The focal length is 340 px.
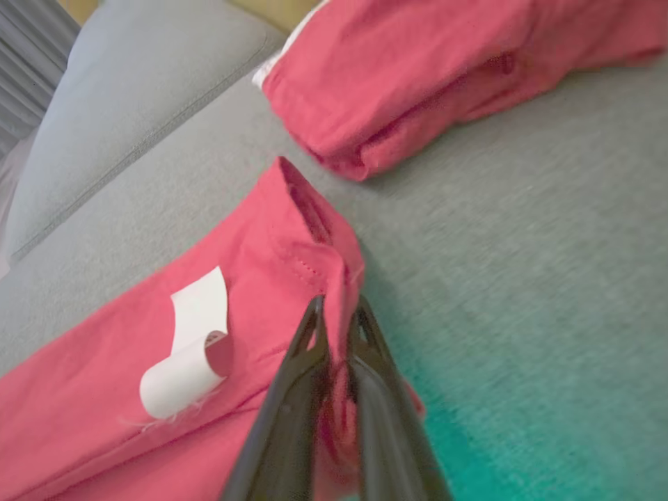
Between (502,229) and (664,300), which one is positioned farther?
(502,229)

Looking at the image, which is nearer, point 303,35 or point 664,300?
point 664,300

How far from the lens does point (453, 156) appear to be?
15.5cm

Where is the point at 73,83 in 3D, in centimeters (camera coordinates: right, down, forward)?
(-57.9, -37.1, 77.0)

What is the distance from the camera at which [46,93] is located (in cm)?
280.5

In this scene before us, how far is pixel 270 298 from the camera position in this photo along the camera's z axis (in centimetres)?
13.0

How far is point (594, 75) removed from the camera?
153mm

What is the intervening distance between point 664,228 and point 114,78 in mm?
740

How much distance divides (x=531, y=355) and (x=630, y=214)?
6.0cm

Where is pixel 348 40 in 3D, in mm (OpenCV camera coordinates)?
(7, -100, 170)

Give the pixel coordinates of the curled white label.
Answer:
(186, 348)

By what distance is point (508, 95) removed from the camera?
15.5cm

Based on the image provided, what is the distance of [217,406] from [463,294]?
0.09 meters

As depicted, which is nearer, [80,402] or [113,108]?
[80,402]

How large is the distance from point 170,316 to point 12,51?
3710 millimetres

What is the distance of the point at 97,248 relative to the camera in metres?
0.24

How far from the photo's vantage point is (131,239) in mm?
223

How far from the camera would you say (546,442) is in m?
0.09
